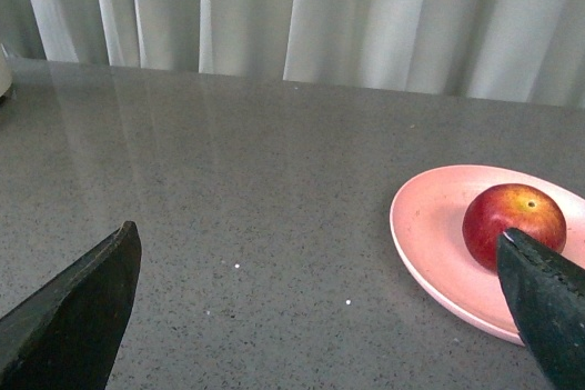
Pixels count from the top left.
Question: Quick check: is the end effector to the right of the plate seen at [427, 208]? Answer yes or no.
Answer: no

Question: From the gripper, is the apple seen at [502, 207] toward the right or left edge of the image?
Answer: right

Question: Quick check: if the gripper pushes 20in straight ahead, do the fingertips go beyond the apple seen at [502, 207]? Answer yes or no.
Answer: yes

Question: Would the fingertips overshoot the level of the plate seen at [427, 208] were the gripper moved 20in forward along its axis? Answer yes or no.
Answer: yes

